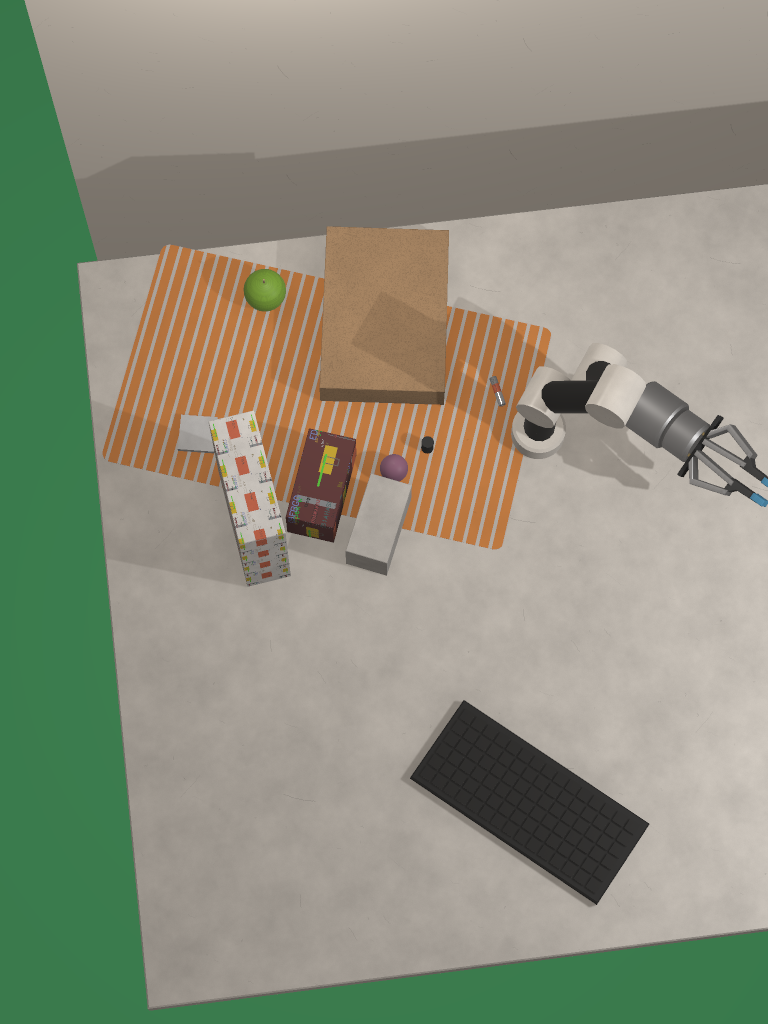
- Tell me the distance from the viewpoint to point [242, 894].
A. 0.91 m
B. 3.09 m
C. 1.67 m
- B
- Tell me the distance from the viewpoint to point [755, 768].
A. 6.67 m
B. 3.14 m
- B
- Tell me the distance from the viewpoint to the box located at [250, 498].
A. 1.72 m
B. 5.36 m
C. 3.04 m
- C
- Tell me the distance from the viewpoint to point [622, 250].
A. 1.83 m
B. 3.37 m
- B
